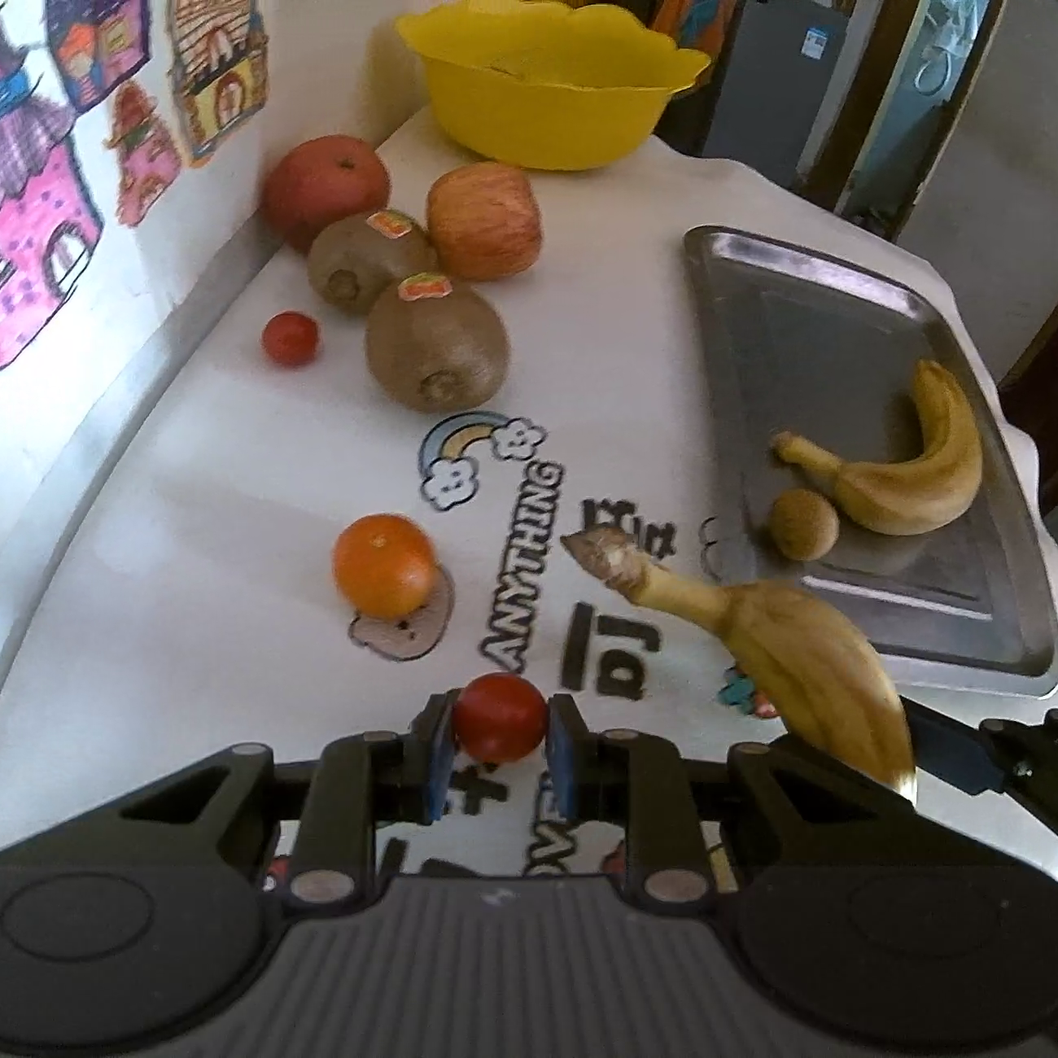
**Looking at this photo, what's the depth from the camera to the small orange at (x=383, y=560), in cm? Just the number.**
18

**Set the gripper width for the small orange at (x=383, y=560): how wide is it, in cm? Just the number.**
3

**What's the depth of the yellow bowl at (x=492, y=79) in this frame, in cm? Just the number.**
28

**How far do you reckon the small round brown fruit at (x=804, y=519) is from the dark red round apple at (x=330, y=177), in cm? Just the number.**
28

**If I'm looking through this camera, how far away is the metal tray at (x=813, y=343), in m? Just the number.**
0.30

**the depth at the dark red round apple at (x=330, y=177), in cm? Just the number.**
26

